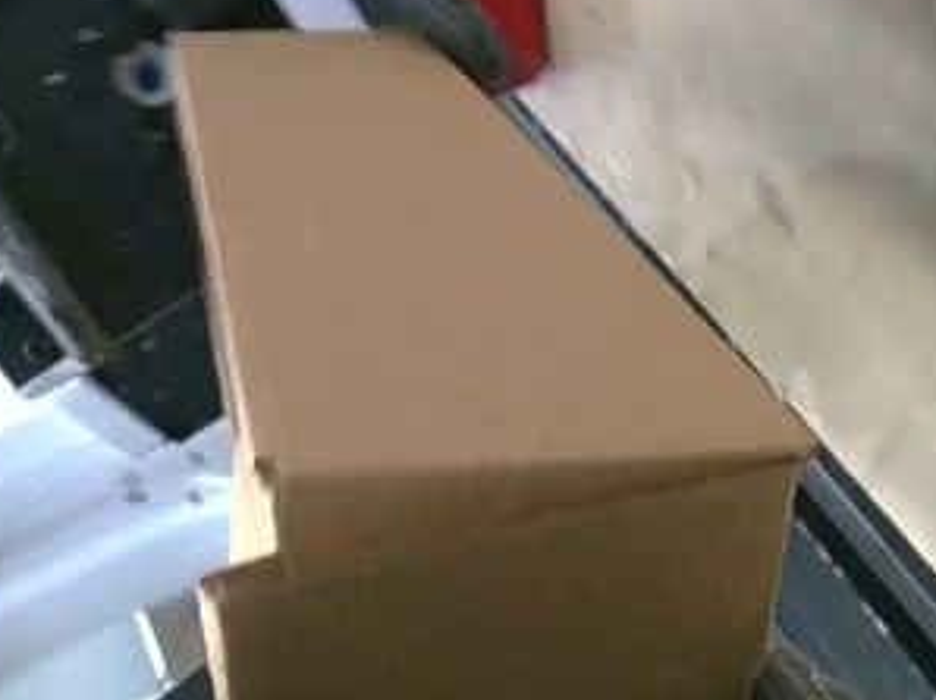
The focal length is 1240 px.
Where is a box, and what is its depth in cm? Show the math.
Pixel: (488, 616)
Edge pixels: (206, 622), (774, 595)
Span in the image = √((774 - 206)² + (622 - 595)²) = 569 px
True span ≈ 5.0 cm
Depth = focal length · true span / span in the image = 1240 · 5.0 / 569 = 10.9 cm
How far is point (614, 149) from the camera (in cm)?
47.8
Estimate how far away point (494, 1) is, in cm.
49.3
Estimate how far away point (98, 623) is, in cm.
53.8
